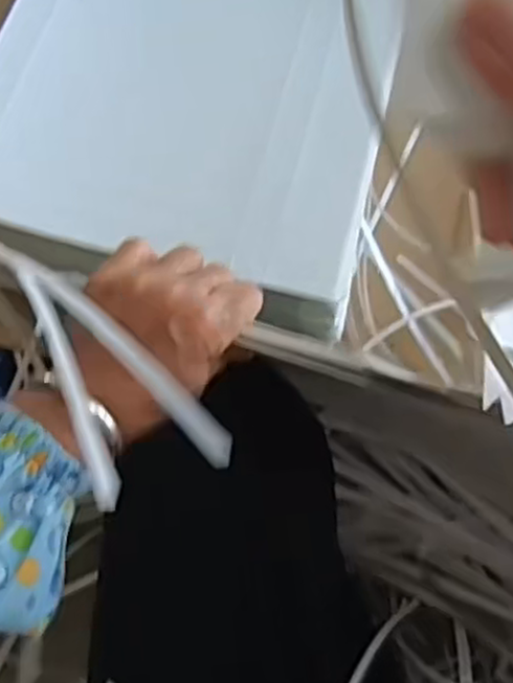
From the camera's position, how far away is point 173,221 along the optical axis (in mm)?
646

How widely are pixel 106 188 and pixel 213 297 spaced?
30.7 centimetres

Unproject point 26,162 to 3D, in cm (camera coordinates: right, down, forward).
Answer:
(-19.5, -15.1, 63.4)

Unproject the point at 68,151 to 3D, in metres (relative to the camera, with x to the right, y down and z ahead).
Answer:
(-0.163, -0.165, 0.650)

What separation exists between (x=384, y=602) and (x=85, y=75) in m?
0.52

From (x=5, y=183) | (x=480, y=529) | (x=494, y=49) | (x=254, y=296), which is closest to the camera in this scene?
(x=494, y=49)

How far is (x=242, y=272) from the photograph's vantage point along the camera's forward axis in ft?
2.08

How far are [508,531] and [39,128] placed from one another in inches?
20.72

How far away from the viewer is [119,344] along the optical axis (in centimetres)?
32.2

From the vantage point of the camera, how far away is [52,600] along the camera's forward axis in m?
0.34

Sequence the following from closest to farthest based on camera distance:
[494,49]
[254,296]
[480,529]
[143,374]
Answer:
1. [494,49]
2. [143,374]
3. [254,296]
4. [480,529]

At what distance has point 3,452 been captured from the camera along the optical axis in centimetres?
33.7

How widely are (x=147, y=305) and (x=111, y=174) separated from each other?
319 mm

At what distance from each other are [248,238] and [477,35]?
471mm

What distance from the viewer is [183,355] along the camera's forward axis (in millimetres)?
364

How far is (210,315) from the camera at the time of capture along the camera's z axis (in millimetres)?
371

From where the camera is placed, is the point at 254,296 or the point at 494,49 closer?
the point at 494,49

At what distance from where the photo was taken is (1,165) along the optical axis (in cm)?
62.8

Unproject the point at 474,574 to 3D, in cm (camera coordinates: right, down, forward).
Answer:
(17.1, 18.3, 65.1)

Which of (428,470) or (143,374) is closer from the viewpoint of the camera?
(143,374)

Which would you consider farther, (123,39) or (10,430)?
(123,39)

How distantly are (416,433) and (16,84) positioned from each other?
1.560 ft

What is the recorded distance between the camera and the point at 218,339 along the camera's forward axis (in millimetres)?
375
